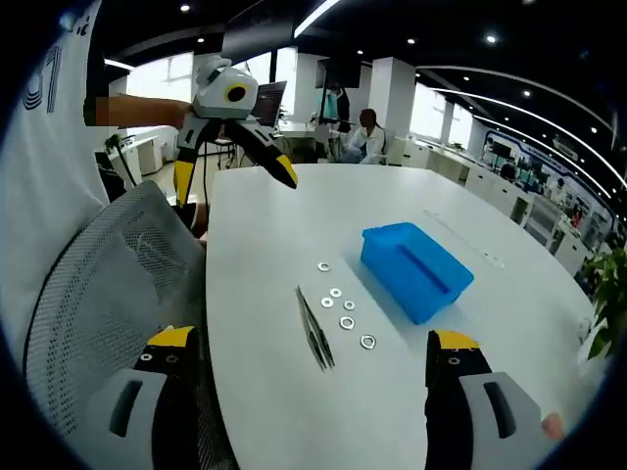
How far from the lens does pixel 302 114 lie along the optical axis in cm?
355.9

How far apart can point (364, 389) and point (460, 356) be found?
0.480 feet

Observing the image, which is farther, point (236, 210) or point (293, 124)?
point (293, 124)

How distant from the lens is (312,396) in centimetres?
16.1

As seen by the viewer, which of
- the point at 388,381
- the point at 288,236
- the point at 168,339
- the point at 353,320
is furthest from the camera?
the point at 288,236

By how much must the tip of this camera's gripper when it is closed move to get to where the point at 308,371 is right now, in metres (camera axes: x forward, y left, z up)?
(0.060, 0.012, -0.077)

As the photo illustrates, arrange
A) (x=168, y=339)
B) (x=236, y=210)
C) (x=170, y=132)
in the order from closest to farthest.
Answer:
1. (x=168, y=339)
2. (x=236, y=210)
3. (x=170, y=132)

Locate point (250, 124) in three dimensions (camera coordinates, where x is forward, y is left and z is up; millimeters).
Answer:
(247, 92, 160)

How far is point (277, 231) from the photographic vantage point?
39.6cm

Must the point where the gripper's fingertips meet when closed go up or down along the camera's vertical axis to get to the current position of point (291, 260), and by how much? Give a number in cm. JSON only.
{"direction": "up", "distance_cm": 2.7}

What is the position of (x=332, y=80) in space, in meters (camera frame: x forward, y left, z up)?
(1.540, -0.157, 1.511)

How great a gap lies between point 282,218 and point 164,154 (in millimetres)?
4393

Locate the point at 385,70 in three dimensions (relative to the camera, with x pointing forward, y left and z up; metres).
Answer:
(2.939, -1.395, 3.411)

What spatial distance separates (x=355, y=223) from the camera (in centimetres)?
44.8

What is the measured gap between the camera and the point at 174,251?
0.268m

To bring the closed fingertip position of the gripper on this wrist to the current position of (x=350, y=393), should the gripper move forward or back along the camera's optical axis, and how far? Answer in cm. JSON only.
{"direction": "forward", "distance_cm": 4.0}

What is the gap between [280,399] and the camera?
0.507 feet

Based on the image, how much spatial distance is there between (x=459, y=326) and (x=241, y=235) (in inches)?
15.95

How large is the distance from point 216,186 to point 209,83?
433 millimetres

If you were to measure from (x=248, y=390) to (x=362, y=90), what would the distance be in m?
5.013

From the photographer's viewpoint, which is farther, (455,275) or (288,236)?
(288,236)

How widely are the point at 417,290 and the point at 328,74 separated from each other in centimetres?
207.9

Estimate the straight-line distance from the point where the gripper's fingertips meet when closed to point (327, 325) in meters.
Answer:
0.120

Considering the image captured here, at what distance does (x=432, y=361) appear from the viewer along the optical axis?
0.246ft

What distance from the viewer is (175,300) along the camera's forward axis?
23.2 centimetres

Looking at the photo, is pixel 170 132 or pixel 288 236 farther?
pixel 170 132

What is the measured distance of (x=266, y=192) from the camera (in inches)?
21.52
